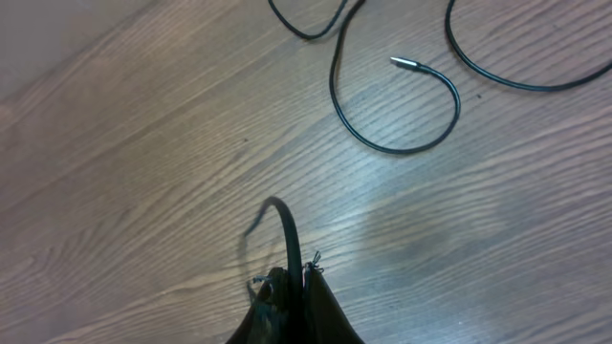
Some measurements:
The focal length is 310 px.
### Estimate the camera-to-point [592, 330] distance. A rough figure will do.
0.28 m

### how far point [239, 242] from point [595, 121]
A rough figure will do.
0.38 m

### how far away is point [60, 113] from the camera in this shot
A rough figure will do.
0.46 m

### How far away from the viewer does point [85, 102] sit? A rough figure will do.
0.45 m

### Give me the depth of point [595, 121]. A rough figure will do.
0.29 m

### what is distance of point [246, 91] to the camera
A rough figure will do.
0.38 m

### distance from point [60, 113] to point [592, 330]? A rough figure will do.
0.69 m

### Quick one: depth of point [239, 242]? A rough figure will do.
0.37 m

